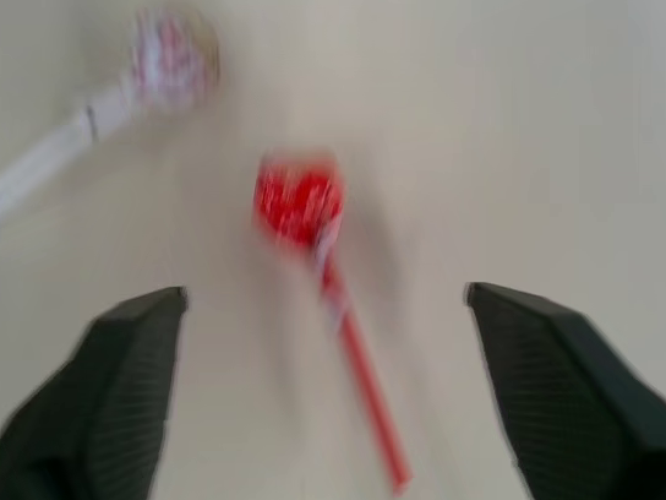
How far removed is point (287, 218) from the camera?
4.91 inches

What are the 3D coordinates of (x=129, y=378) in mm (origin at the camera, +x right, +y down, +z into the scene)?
(-29, 18, 67)

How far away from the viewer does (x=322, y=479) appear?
123 millimetres

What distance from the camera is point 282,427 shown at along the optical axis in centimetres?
12.6

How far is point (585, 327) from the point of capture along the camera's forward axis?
0.074 m

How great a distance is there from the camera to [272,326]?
0.440ft

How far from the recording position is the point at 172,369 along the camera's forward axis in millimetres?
88

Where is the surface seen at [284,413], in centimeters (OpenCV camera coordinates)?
(-1.3, 4.4, 12.7)

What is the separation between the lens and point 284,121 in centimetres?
14.7

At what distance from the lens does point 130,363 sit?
2.65 inches

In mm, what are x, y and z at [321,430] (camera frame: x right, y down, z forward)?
(-3, 49, 128)

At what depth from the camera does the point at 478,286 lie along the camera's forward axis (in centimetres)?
10.2
